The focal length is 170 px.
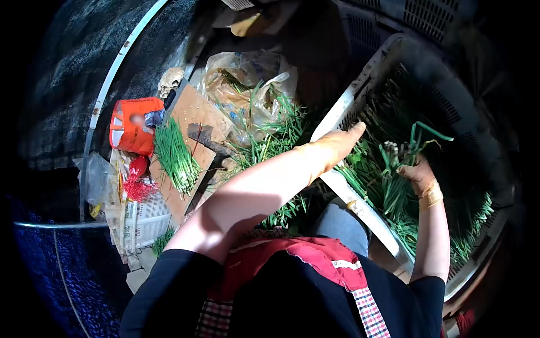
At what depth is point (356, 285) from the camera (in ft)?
0.510

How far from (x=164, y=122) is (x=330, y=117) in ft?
2.841

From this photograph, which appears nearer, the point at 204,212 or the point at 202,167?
the point at 204,212

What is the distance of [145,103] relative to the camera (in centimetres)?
68.6

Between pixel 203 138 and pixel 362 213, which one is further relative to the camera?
pixel 203 138

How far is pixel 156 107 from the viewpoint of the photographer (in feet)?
2.490

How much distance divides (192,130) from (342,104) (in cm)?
57.3

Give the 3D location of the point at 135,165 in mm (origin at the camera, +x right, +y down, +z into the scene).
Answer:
(-722, 9, 723)

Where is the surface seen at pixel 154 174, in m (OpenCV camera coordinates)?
(-0.651, 0.060, 0.812)

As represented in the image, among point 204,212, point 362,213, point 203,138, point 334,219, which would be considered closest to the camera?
point 204,212

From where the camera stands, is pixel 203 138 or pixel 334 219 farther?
pixel 203 138

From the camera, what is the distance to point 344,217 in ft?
1.101

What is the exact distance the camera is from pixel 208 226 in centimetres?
18.5

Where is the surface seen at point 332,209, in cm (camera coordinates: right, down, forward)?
(14.1, 10.3, 36.2)

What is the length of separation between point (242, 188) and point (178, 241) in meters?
0.106

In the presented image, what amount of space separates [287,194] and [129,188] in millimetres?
837

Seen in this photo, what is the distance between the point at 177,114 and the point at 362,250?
0.871 meters

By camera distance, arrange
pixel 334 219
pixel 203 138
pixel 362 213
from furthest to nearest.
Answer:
pixel 203 138 → pixel 334 219 → pixel 362 213

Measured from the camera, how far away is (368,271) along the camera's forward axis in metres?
0.175

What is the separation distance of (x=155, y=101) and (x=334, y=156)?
0.949 metres

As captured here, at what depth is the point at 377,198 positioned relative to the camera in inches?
16.84

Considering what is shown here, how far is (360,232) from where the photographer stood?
320 mm

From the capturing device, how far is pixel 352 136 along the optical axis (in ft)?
0.905
